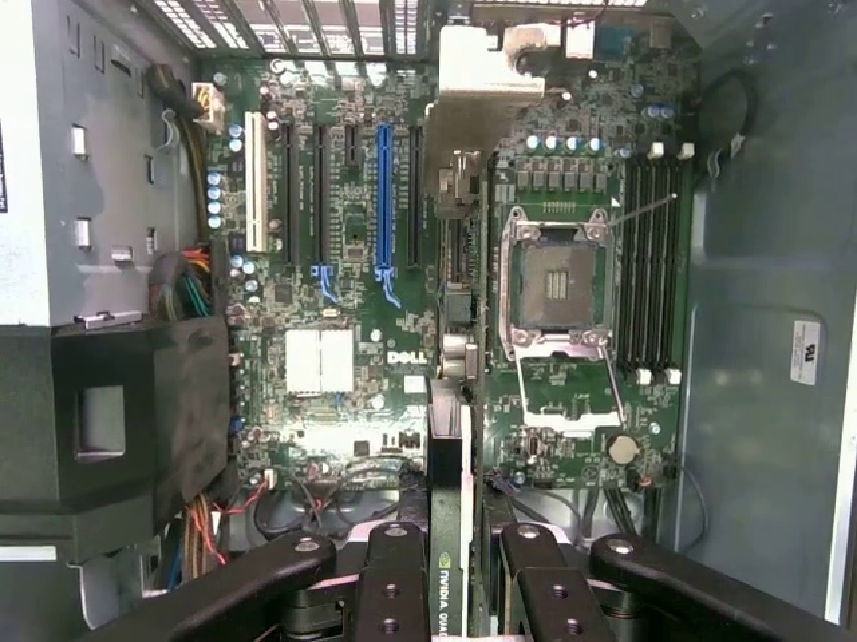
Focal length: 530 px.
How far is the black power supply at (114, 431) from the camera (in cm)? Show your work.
Physical size ≈ 10.0 cm
Edge pixels: (114, 327), (114, 550)
Size in pixels = 550 - 327 = 223 px
Distance = focal length * physical size / size in pixels = 530 * 10.0 / 223 = 23.8 cm
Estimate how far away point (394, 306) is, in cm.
35.3
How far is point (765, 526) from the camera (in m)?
0.273
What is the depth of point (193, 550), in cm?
28.8
